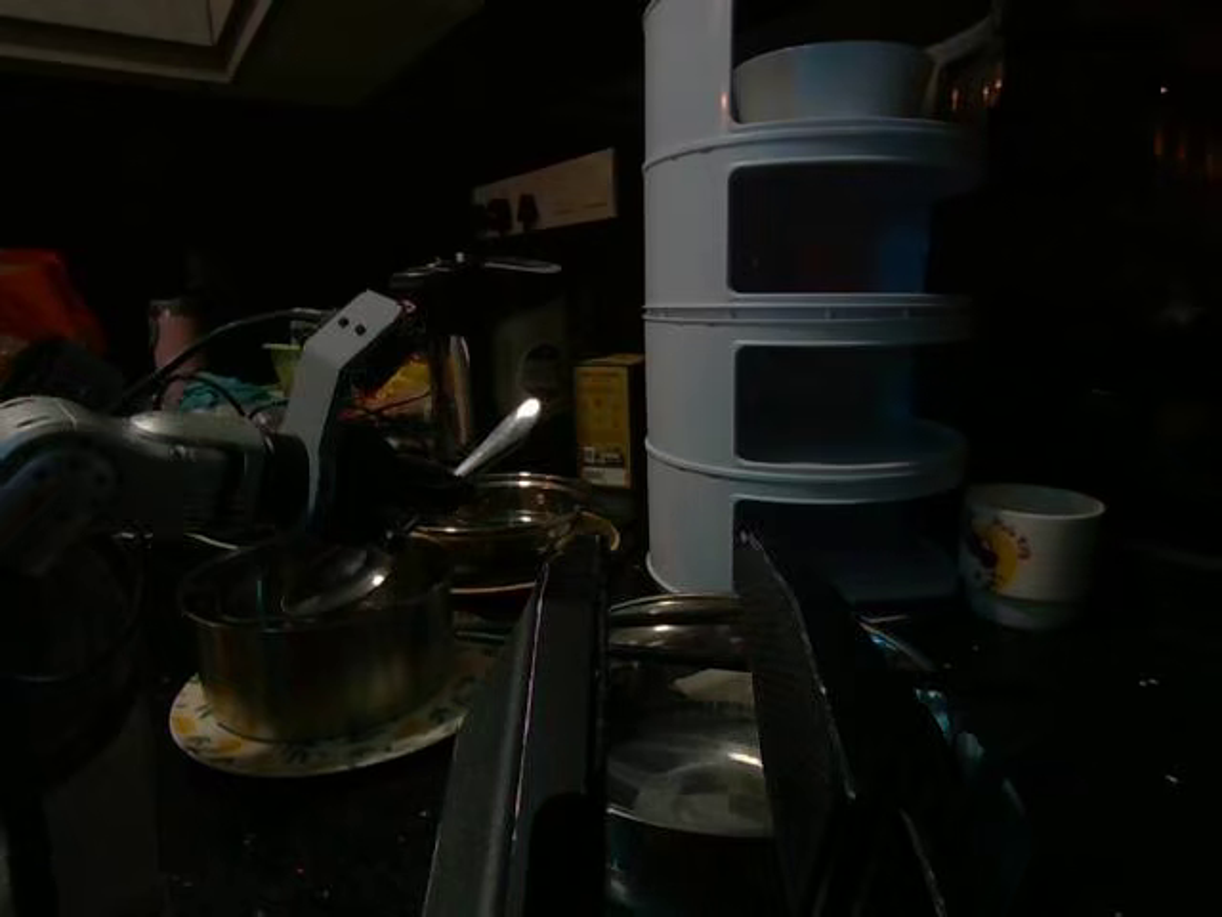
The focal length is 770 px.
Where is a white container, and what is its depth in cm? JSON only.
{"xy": [829, 77], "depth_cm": 46.6}
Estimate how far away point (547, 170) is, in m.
1.02
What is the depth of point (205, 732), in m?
0.41
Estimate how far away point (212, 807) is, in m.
0.36
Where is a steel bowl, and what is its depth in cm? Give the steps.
Position in the image: (287, 677)
Endpoints: (199, 645), (451, 634)
Size in the image = sqrt((451 - 199)^2 + (645 - 634)^2) = 252 px
Physical size ≈ 12.8 cm
Depth = focal length * physical size / size in the image = 770 * 12.8 / 252 = 39.1 cm
